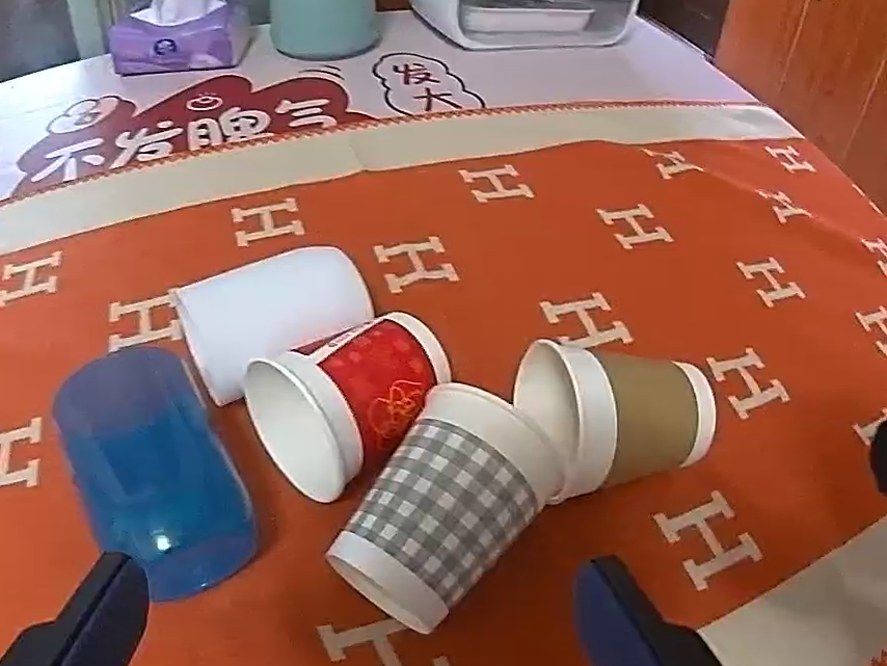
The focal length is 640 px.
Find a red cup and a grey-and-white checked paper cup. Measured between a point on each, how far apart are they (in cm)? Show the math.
Red cup: pixel (330, 409), depth ~ 26.4 cm
Grey-and-white checked paper cup: pixel (475, 471), depth ~ 24.5 cm
Offset across the image ~ 6.1 cm
Depth offset = 26.4 - 24.5 = 1.9 cm
Straight-line distance = sqrt(offset across the image**2 + depth offset**2) = sqrt(6.1**2 + 1.9**2) = 6.4 cm
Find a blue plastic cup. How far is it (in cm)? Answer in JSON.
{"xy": [163, 495], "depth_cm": 25.1}
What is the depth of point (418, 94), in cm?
56.6
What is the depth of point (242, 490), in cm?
26.8
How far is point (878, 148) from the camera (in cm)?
141.5
